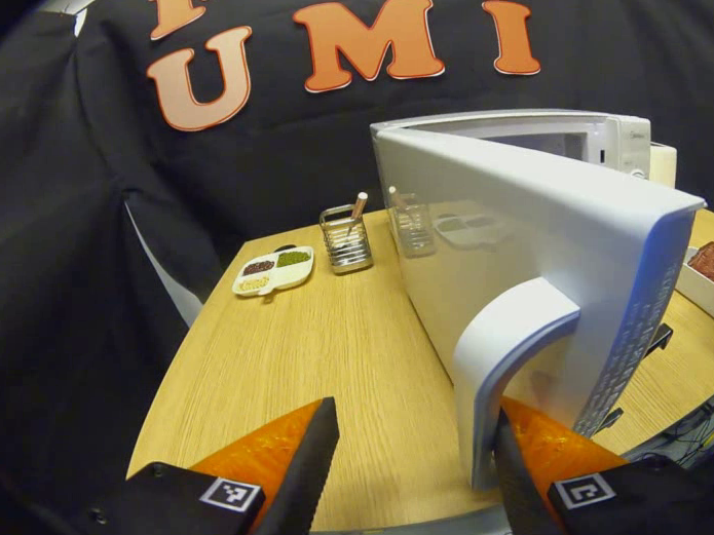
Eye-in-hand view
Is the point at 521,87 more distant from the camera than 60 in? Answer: no
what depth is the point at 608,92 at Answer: 0.687 m
